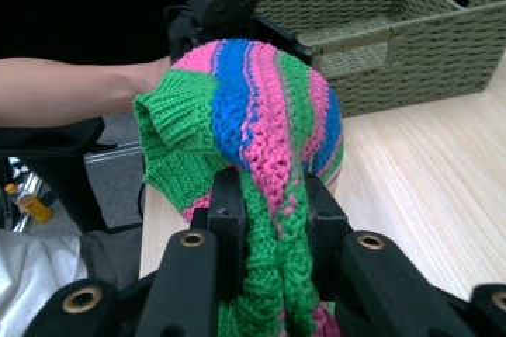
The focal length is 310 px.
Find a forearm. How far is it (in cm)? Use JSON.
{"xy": [31, 93], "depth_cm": 37.2}
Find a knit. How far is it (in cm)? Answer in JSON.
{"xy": [241, 108], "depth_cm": 9.2}
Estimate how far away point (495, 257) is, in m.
0.279
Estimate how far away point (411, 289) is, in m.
0.055
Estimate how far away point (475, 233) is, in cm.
29.6
